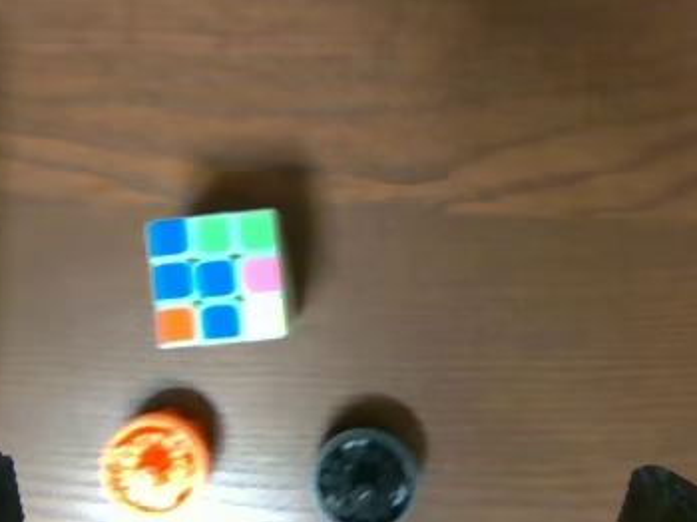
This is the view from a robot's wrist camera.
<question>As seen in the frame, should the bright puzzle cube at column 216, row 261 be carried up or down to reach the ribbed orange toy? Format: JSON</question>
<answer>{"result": "down"}</answer>
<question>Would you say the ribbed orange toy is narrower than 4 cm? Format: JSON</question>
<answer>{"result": false}</answer>
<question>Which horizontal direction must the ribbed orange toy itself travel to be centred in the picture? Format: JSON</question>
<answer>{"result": "right"}</answer>
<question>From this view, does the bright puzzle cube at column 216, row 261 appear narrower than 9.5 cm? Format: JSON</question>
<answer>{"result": true}</answer>
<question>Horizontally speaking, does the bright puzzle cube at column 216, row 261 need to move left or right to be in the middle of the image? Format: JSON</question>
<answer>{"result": "right"}</answer>
